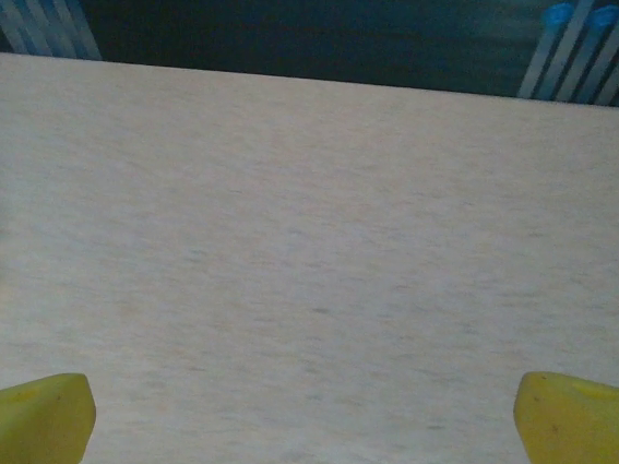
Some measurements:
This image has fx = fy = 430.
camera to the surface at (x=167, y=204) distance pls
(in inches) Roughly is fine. 15 inches
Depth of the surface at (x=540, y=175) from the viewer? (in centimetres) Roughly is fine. 38 centimetres
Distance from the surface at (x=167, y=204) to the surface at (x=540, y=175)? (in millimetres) 328 millimetres
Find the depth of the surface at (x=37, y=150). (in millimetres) 420 millimetres
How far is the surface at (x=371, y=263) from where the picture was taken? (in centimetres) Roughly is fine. 33 centimetres
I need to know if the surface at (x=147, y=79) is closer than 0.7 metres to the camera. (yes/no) Yes
